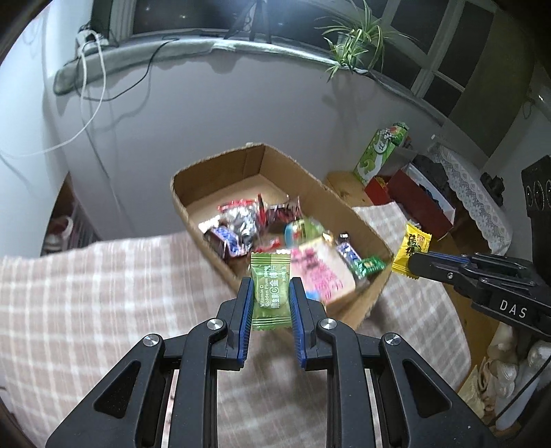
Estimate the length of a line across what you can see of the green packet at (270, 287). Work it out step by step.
Actual size ≈ 4.6 cm
Edges: (270, 253), (271, 329)
Size in the image = √((271 - 270)² + (329 - 253)²) = 76 px
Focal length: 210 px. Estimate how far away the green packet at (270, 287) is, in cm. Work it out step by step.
Depth = focal length · actual size / size in the image = 210 · 4.6 / 76 = 12.7 cm
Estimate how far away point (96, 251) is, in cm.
20.7
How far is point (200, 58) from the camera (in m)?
0.354
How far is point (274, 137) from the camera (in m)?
0.627
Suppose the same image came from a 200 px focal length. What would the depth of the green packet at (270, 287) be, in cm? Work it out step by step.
Depth = focal length · actual size / size in the image = 200 · 4.6 / 76 = 12.1 cm
